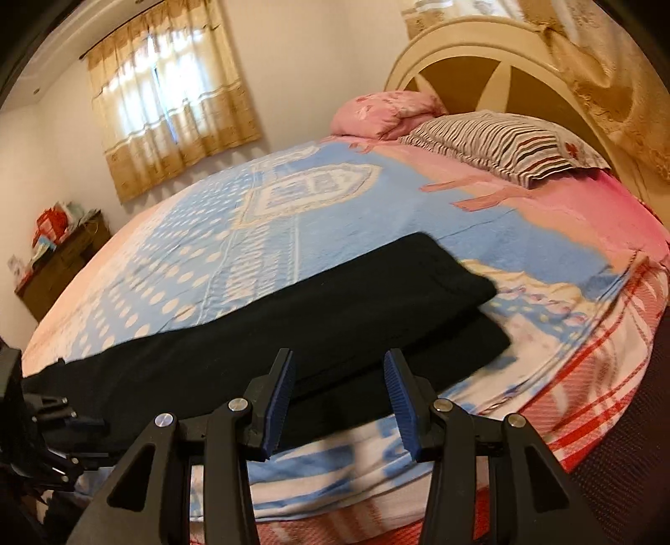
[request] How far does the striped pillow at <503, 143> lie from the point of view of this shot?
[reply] 37.5 cm.
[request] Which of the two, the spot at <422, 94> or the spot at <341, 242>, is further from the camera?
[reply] The spot at <422, 94>.
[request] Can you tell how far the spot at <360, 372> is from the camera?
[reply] 13.8 cm.
